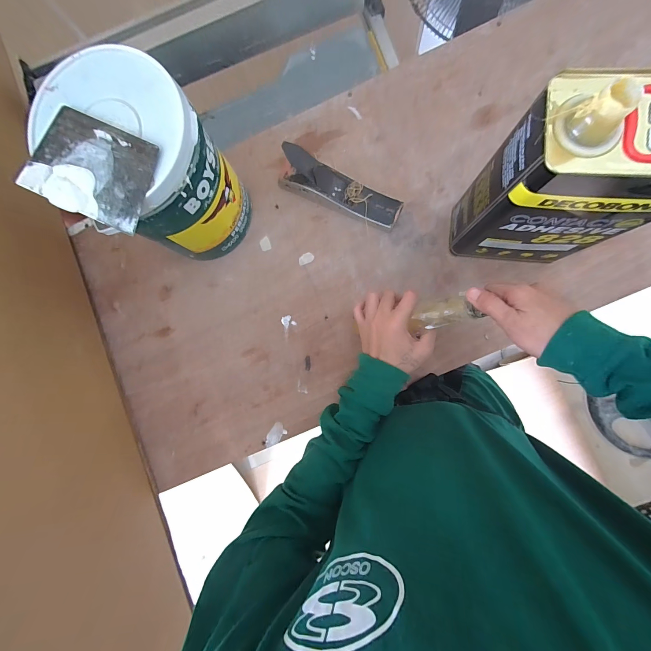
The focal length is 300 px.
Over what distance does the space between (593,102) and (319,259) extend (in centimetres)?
35.5

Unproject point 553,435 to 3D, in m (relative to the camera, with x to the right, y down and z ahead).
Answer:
(0.895, 0.432, 1.179)

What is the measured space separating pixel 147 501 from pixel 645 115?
2.362 feet

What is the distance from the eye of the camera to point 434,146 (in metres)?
0.496

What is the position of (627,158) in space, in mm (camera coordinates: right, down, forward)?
(243, -134, 242)

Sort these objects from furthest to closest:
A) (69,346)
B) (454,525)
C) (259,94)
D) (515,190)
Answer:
(259,94) > (69,346) > (515,190) > (454,525)

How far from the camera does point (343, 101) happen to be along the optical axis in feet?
1.669

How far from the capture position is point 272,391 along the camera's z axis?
500 millimetres

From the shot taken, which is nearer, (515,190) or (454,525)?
(454,525)

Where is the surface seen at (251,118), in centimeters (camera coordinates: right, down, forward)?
(-13.3, -37.3, 54.3)

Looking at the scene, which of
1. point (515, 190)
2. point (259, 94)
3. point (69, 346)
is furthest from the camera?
point (259, 94)

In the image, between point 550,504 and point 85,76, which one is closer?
point 550,504

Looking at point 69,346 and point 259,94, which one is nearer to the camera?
point 69,346

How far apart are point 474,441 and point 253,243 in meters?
0.431

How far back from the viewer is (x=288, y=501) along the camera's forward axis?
1.199 feet

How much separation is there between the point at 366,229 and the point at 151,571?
23.11 inches

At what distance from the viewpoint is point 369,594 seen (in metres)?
0.197

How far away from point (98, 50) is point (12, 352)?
1.188ft

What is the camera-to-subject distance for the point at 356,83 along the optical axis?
53.1 centimetres

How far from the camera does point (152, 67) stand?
0.984 feet

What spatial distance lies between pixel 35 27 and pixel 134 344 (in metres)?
0.876

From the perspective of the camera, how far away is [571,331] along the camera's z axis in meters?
0.275

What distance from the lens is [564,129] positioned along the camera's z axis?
0.803 feet
